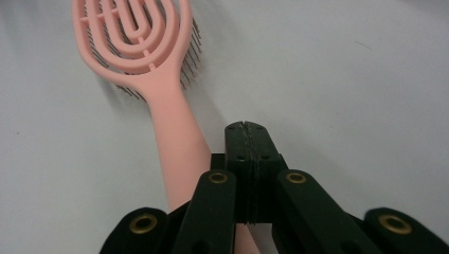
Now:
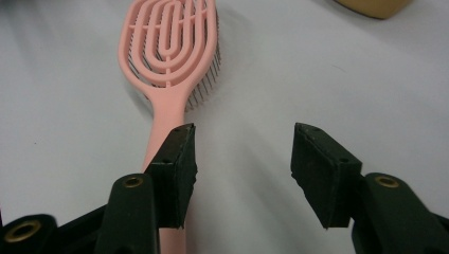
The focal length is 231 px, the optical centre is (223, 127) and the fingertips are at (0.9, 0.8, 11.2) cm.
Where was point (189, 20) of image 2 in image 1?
out of view
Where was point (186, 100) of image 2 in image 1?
[179, 78]
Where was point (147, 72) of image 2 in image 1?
[122, 61]
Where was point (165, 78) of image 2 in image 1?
[146, 62]
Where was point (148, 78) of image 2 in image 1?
[126, 67]
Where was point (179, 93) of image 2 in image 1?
[168, 73]
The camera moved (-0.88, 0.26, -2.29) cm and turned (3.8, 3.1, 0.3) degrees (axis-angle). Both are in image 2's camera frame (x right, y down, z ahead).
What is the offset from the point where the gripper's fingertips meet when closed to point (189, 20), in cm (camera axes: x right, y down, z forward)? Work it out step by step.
Same point in image 1: out of view, so can't triangulate
Depth by eye ≈ 16.6 cm
Right of the camera = (x − centre x) × depth ÷ focal length = (189 − 223) × 16.6 ÷ 231 = -2.4 cm
Down from the camera = (y − centre y) × depth ÷ focal length = (20 − 127) × 16.6 ÷ 231 = -7.7 cm
From the fingertips = (right, down, depth) − fingertips = (-2.4, -7.7, 16.6) − (0.9, 0.8, 11.2) = (-3.3, -8.5, 5.4) cm
Would the fingertips close on that exact spot? no
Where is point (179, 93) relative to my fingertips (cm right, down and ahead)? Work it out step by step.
Same point in image 1: (168, 73)
Lens distortion: small
Without the rotation = (168, 73) rotated by (-3.8, -3.1, -0.3) degrees = (155, 89)
Disparity in x = 155 − 179 = -24 px
Pixels from centre = 155 − 223 = -68 px
Depth = (focal length × move right − pixels from centre × move ahead) ÷ disparity = (231 × (-0.88) − (-68) × (-2.29)) ÷ (-24) = (-203.28 − 155.72) ÷ (-24) = -359 ÷ (-24) = 15.0 cm
Right of the camera = (x − centre x) × depth ÷ focal length = (179 − 223) × 15.0 ÷ 231 = -2.9 cm
Down from the camera = (y − centre y) × depth ÷ focal length = (93 − 127) × 15.0 ÷ 231 = -2.2 cm
From the fingertips = (right, down, depth) − fingertips = (-2.9, -2.2, 15.0) − (0.9, 0.8, 11.2) = (-3.8, -3.0, 3.8) cm
Would the fingertips close on that exact spot? no
